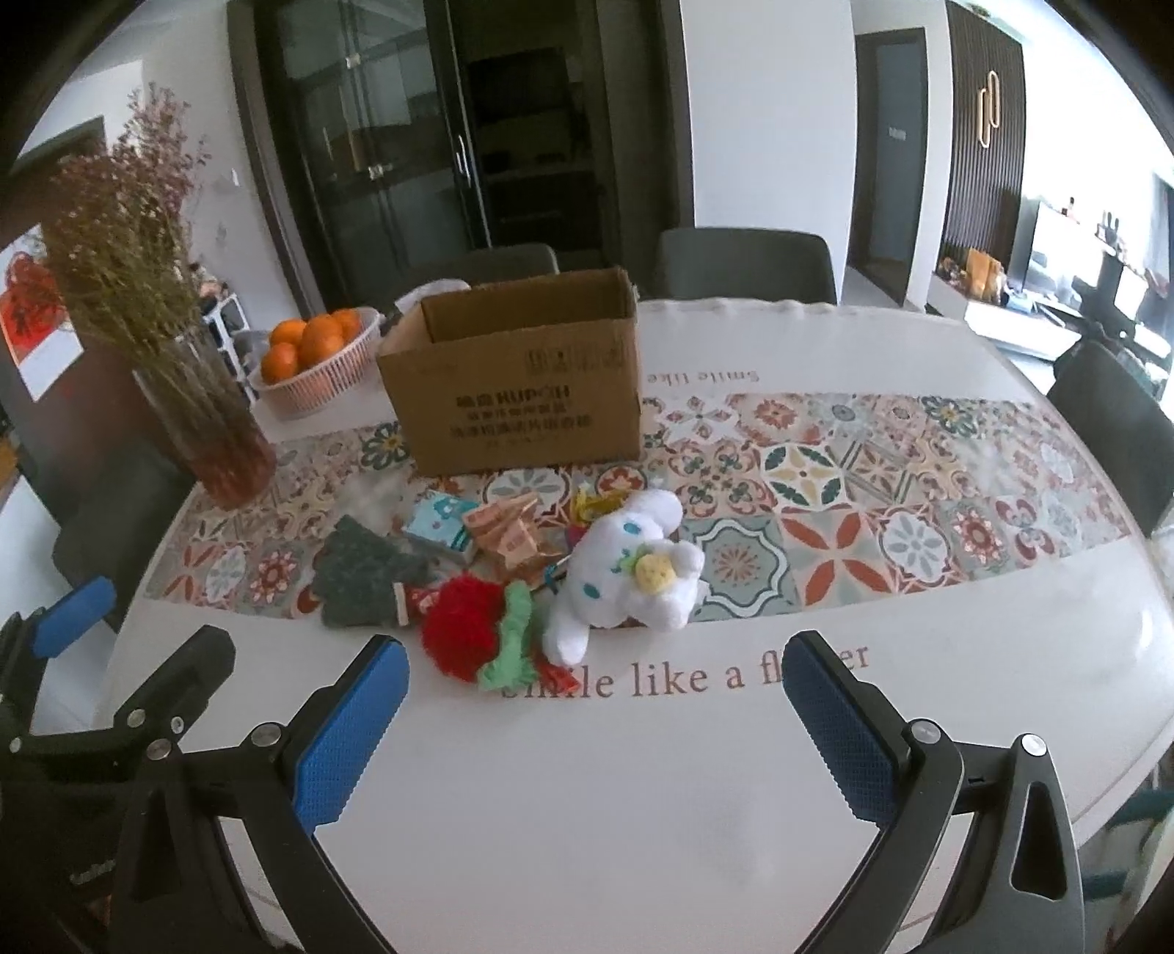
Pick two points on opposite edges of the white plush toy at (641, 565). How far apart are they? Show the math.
Actual size ~ 10.2 cm
Edges: (557, 595), (697, 547)
Size in the image = sqrt((697 - 557)**2 + (595 - 547)**2) = 148 px
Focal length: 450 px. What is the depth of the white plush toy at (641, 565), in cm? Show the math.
Depth = focal length * actual size / size in the image = 450 * 10.2 / 148 = 31.0 cm
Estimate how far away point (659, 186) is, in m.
1.37
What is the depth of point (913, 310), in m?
2.22
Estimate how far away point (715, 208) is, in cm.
124.0
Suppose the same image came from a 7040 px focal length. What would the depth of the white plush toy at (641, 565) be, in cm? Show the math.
Depth = focal length * actual size / size in the image = 7040 * 10.2 / 148 = 485.2 cm
